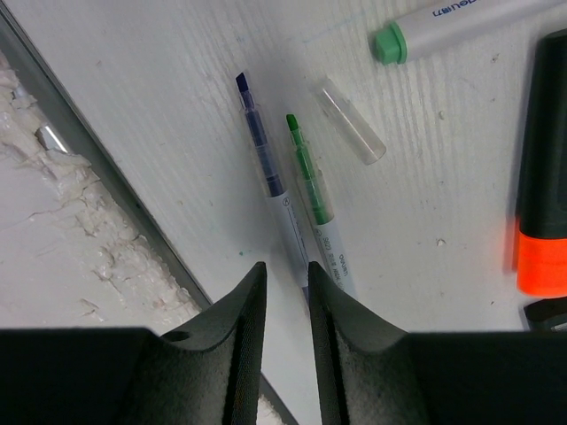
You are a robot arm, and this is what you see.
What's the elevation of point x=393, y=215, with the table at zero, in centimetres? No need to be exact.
0 cm
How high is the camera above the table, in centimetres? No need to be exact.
13 cm
